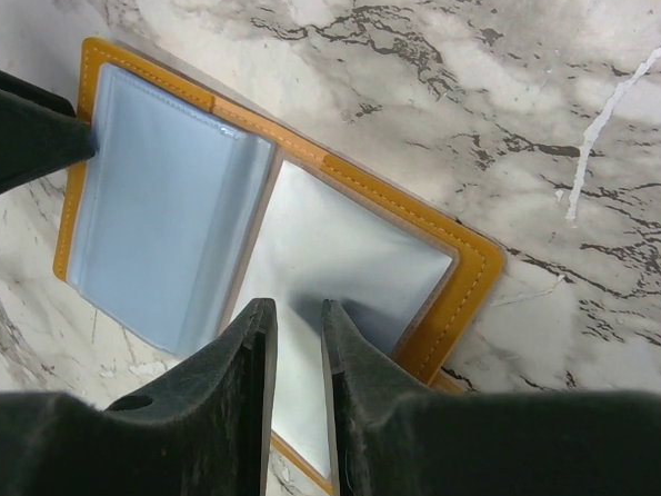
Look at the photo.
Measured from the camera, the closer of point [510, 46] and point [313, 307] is point [510, 46].
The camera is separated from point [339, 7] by 133 millimetres.
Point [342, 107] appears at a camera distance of 139 millimetres.
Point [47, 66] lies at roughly 204 millimetres from the camera.
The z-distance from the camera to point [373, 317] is 145 millimetres.
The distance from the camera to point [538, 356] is 127 millimetres.
